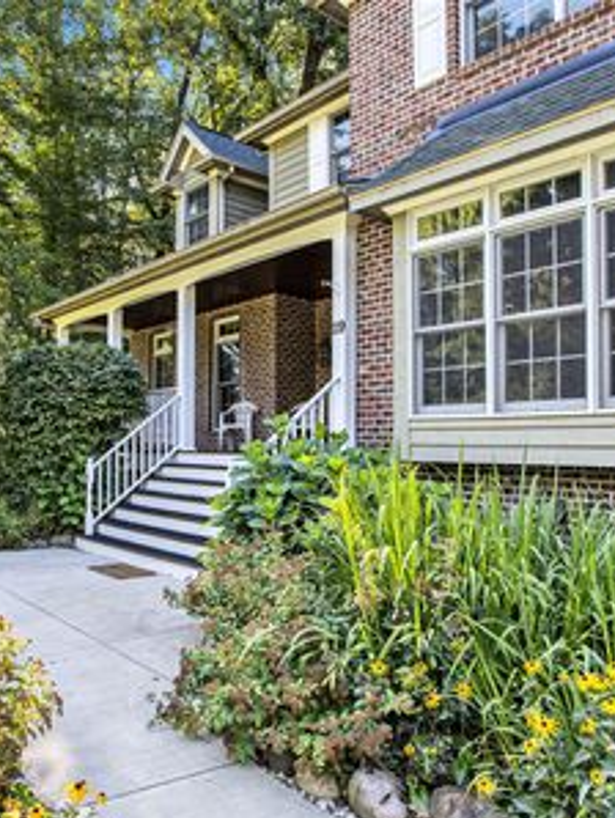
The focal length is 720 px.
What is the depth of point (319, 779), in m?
3.346
